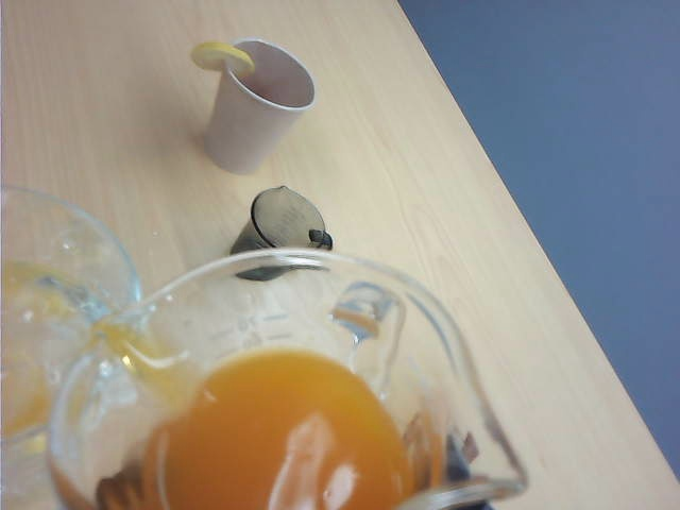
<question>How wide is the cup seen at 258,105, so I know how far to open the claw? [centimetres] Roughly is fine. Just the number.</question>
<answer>6</answer>
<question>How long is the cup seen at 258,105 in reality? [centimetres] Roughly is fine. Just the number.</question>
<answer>11</answer>
